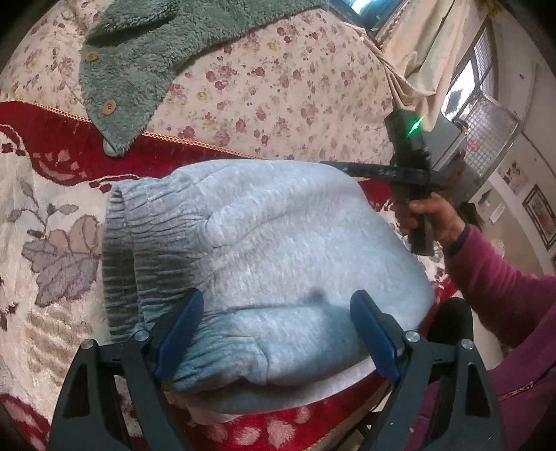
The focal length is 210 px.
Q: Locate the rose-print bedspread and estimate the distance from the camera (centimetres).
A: (278, 86), 42.1 centimeters
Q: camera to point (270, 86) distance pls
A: 41.1 centimeters
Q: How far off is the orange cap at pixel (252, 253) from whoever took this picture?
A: I can't answer that: there isn't an orange cap in the photo.
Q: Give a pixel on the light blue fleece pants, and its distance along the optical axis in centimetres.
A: (263, 243), 12.7 centimeters
